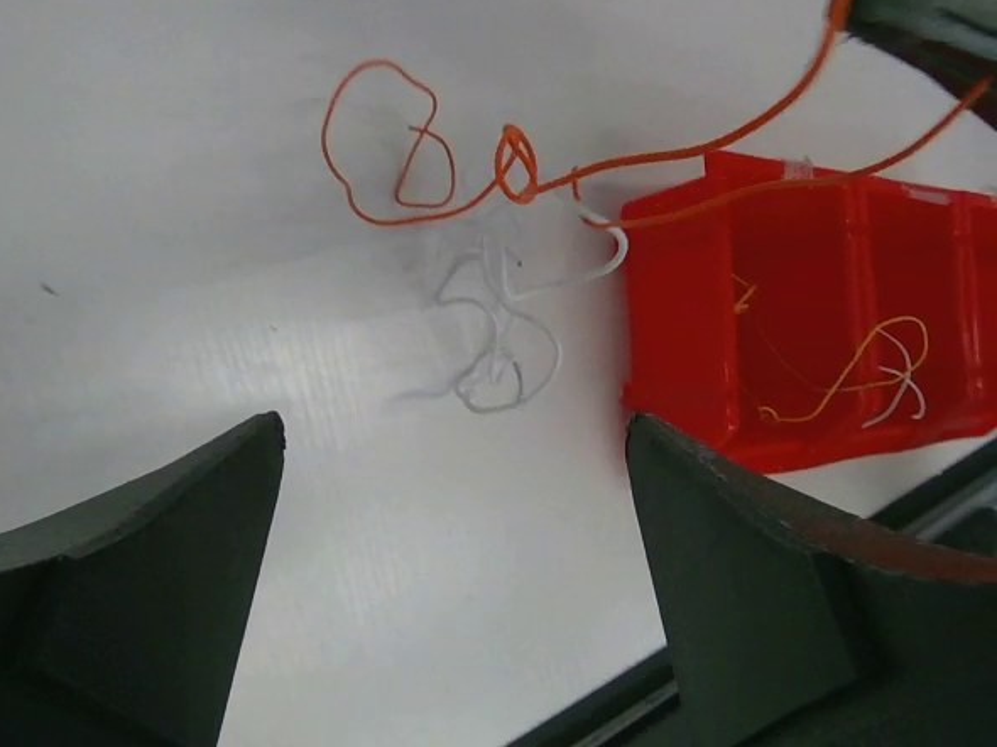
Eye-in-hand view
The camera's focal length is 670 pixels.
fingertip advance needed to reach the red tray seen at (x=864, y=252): 8.1 in
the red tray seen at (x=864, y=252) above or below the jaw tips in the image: Above
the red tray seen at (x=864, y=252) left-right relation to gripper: Right
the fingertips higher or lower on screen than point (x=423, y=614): Higher
